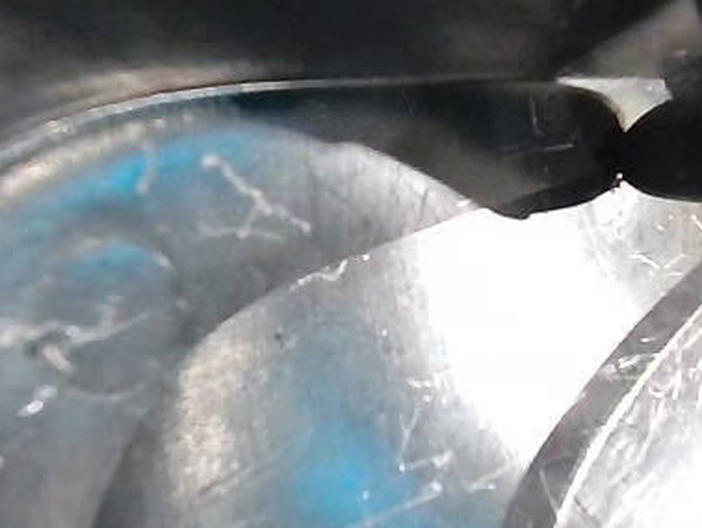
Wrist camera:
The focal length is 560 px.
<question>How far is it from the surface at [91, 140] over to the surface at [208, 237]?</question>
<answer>26 mm</answer>
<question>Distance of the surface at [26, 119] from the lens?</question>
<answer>99 mm</answer>
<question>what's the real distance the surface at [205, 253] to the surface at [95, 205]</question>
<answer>20 mm</answer>
